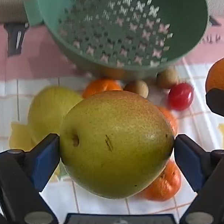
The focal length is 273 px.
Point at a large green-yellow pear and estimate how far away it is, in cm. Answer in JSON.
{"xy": [116, 144], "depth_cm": 11.8}
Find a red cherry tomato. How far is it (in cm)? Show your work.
Location: (180, 96)
Edge pixels: (176, 111), (184, 81)
Apparent size = sqrt((184 - 176)**2 + (111 - 81)**2) = 31 px
Actual size ~ 3.5 cm
Depth = focal length * actual size / apparent size = 273 * 3.5 / 31 = 30.8 cm
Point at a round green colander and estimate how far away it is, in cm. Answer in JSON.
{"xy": [122, 5], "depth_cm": 38.8}
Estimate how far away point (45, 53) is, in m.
0.334
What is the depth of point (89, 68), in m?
0.274
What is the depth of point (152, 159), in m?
0.122
